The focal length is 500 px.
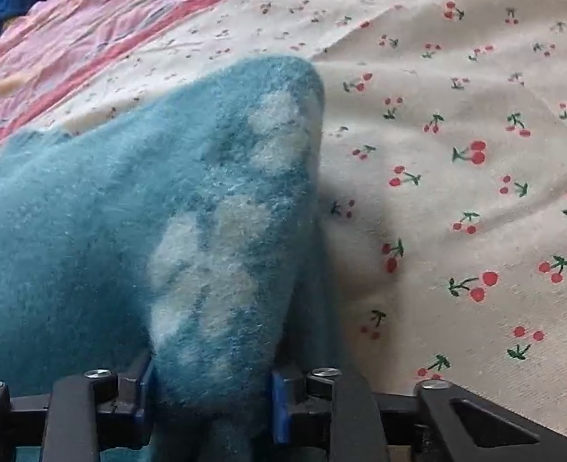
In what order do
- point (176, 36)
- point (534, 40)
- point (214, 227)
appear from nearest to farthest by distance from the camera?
point (214, 227), point (534, 40), point (176, 36)

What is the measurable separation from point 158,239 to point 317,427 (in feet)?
0.256

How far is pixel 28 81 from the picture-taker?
2.002ft

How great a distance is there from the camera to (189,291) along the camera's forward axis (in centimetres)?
13.2

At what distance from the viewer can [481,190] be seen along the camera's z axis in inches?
8.23

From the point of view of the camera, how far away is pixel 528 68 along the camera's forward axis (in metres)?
0.241

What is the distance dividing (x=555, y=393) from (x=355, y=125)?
0.584ft

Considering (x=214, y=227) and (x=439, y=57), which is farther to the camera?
(x=439, y=57)

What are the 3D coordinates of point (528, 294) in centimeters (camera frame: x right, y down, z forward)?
(9.1, 2.3, 17.0)

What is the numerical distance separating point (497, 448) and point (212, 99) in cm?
16.3

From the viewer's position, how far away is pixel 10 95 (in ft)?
2.032

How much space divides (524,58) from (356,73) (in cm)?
10.0

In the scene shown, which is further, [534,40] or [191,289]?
[534,40]

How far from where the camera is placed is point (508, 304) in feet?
0.562

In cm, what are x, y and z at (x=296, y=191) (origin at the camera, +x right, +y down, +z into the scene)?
(0.4, -1.2, 14.9)

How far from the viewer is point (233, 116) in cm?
18.1

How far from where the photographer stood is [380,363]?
0.183 meters

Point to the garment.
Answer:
(108, 237)
